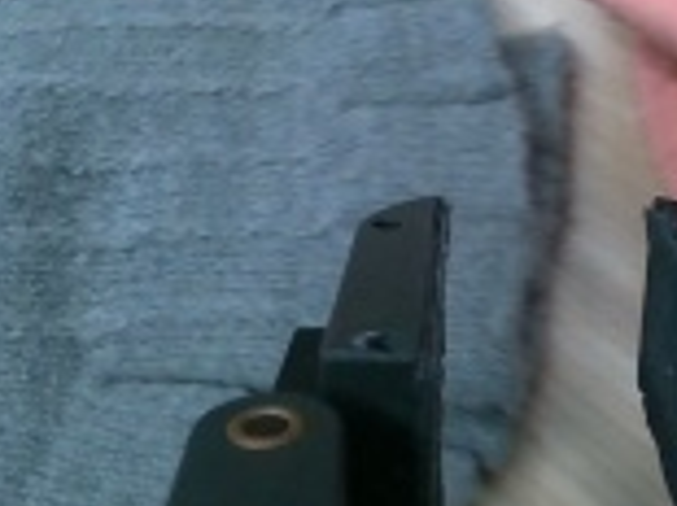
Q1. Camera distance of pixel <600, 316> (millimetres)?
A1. 140 mm.

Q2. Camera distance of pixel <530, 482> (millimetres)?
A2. 135 mm.

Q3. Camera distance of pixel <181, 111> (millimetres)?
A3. 142 mm.

